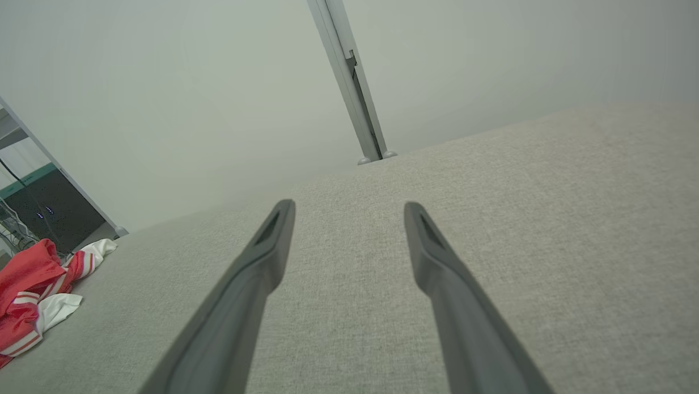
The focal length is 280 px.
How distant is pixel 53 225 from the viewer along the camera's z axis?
4.770 ft

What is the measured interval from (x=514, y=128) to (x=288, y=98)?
0.502 metres

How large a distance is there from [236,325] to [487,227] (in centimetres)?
22.5

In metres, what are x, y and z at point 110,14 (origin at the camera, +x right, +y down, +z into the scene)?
(-0.549, -0.418, 0.602)

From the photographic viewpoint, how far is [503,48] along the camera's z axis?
0.563 metres

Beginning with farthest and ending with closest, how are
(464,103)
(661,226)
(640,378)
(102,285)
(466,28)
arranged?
1. (464,103)
2. (466,28)
3. (102,285)
4. (661,226)
5. (640,378)

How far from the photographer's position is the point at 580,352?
0.144m

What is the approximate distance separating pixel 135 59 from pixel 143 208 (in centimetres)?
48.7

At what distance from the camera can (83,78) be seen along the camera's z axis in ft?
2.273

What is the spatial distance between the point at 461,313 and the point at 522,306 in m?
0.143

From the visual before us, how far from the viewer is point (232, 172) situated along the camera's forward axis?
0.806 m

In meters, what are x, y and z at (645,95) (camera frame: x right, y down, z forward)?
(0.655, -0.225, 0.568)

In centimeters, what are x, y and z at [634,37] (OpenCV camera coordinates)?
(58.3, -32.6, 51.9)

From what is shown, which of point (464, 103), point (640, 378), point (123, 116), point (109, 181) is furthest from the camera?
point (109, 181)

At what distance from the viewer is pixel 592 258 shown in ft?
0.599

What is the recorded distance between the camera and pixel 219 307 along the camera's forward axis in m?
0.064

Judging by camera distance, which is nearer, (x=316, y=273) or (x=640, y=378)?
(x=640, y=378)

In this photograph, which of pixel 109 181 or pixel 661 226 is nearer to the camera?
pixel 661 226

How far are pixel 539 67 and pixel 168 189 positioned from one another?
105.1 cm

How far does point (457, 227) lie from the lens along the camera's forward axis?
246mm

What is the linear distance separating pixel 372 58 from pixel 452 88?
191mm

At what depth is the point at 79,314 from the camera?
35.4 cm

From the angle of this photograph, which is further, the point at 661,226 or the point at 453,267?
the point at 661,226
